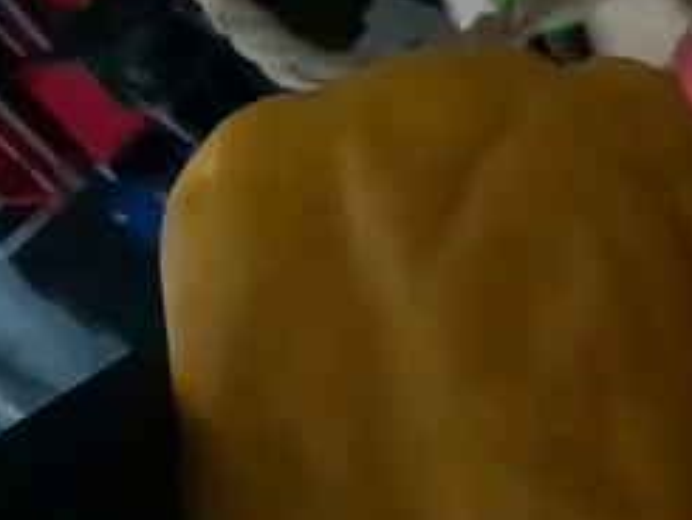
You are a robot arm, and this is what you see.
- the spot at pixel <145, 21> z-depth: 445mm
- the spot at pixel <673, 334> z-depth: 81mm
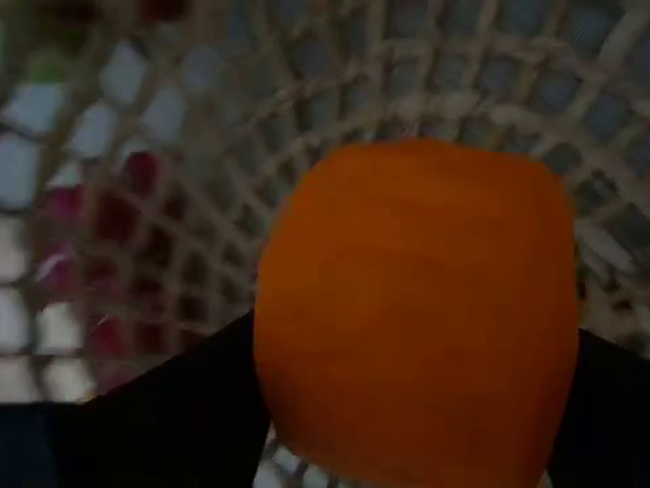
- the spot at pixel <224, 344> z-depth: 81mm
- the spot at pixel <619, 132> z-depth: 143mm
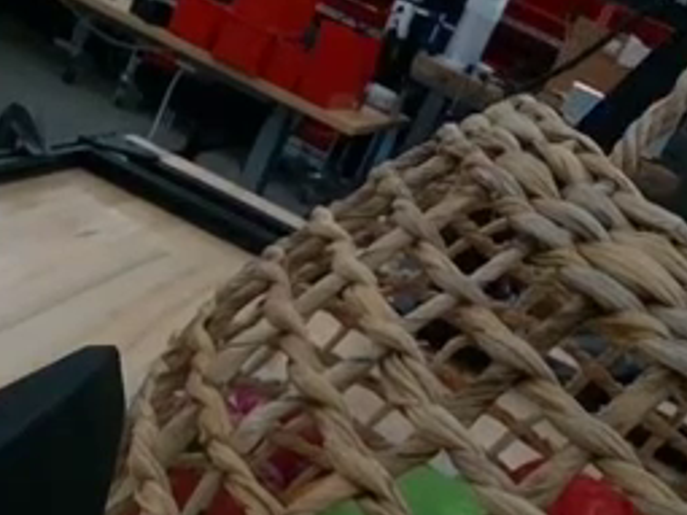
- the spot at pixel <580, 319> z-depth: 176mm
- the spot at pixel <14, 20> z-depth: 4273mm
